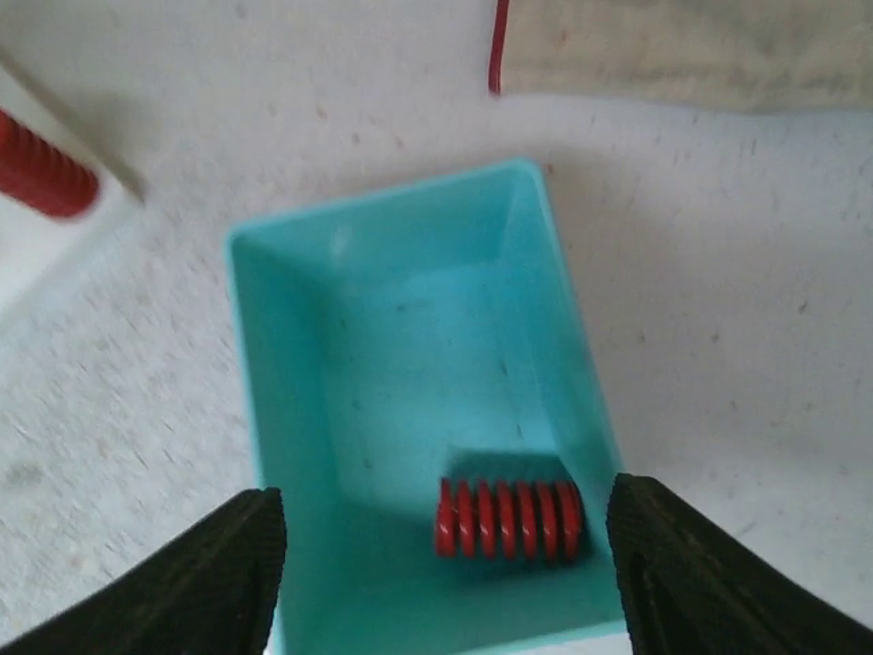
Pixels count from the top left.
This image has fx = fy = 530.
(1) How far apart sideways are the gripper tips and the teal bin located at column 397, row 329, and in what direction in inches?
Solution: 0.7 inches left
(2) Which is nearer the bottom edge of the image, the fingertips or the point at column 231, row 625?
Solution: the point at column 231, row 625
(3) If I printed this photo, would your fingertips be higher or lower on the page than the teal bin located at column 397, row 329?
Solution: lower
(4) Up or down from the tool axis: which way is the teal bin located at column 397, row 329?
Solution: down
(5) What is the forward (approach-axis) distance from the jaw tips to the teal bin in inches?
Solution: 5.4 inches
